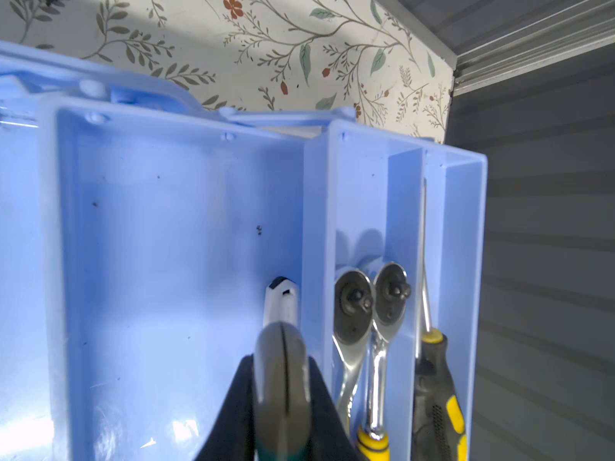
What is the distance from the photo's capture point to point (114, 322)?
10.1 centimetres

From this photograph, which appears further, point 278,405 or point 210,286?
point 210,286

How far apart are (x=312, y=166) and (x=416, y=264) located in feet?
0.247

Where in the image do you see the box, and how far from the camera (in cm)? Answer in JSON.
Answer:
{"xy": [163, 239], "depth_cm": 11.0}

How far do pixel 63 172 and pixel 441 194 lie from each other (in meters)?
0.195

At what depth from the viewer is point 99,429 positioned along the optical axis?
0.100m

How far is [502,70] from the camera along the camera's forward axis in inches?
15.39

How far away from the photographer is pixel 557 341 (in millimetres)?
323

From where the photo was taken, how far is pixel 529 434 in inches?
13.06

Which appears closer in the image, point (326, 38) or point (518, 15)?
point (326, 38)

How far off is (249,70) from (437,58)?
0.275 m

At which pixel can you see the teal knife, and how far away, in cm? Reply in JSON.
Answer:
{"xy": [281, 304], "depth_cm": 13.5}

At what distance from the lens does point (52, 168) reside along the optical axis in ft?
0.228

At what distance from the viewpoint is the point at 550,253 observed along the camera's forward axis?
1.102 feet

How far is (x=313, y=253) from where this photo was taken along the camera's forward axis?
10.4cm

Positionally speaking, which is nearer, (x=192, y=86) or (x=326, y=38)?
(x=192, y=86)

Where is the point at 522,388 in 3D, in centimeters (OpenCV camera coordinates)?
(25.2, 17.5, 34.1)

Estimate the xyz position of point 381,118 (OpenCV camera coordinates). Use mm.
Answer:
(80, -118, 297)

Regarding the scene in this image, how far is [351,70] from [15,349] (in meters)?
0.331
